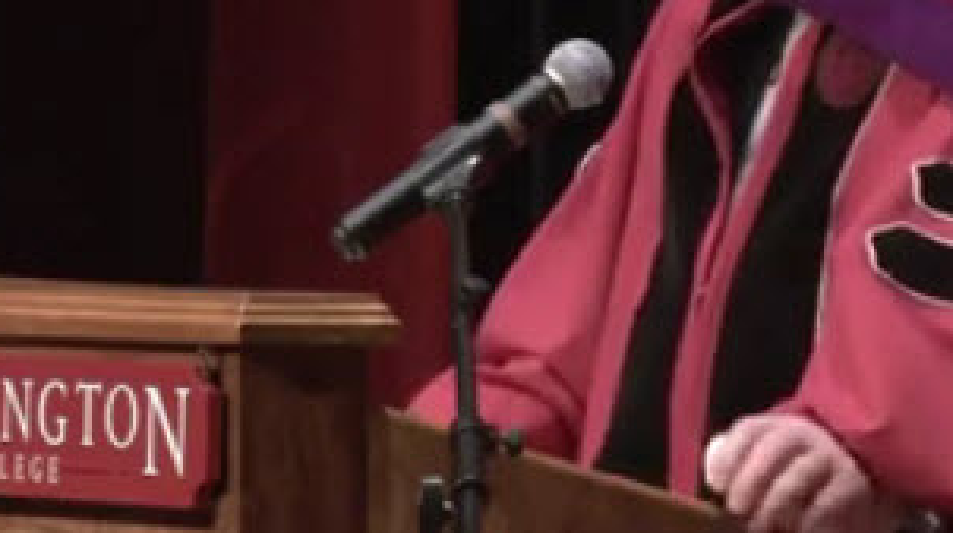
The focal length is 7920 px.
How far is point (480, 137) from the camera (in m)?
5.715
